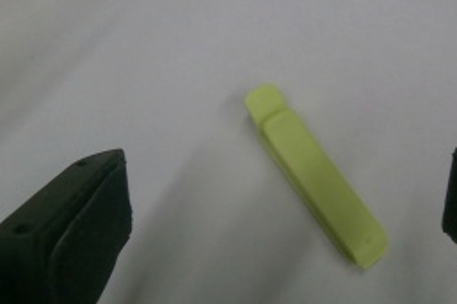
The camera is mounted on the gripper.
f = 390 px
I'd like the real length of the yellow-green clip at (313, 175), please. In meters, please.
Roughly 0.069 m.
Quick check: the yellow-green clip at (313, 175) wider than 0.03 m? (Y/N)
N.
